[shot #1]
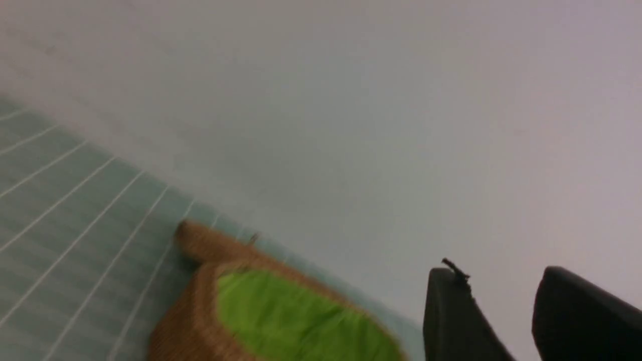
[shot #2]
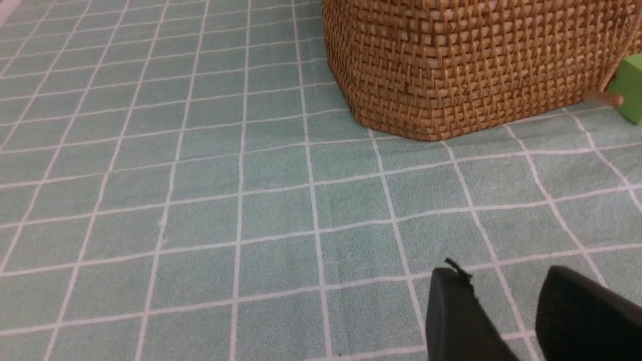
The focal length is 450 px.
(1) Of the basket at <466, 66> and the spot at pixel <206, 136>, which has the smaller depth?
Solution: The basket at <466, 66>.
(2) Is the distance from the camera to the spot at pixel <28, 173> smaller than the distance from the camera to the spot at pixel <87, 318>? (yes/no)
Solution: No.
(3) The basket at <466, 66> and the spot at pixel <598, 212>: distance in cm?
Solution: 11.7 cm.
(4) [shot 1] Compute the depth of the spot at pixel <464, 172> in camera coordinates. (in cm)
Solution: 72.1 cm.
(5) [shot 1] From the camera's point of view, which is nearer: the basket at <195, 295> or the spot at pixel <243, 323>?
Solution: The basket at <195, 295>.
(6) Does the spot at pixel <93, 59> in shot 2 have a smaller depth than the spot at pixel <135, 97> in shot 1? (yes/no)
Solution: Yes.
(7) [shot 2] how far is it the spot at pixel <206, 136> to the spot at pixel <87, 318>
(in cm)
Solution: 15.4 cm.
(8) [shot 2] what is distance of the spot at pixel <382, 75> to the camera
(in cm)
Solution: 30.1 cm.
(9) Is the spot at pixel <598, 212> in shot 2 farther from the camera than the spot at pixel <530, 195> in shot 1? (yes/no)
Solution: No.
